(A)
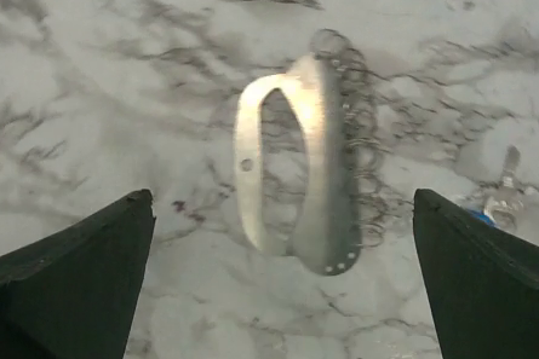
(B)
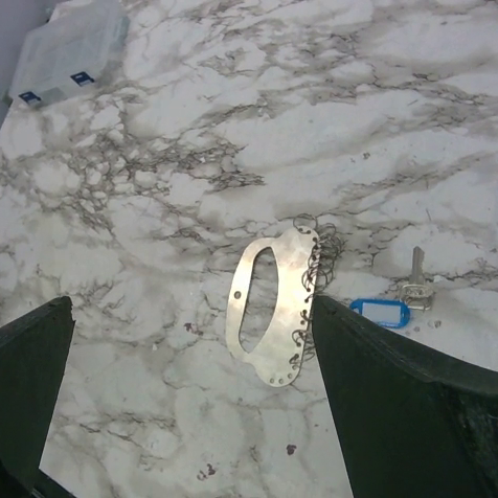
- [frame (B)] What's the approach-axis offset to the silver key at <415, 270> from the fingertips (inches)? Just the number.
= 5.0
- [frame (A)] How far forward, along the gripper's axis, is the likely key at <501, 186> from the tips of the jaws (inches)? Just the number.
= 3.8
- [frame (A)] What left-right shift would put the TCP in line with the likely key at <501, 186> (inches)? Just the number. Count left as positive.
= -5.5
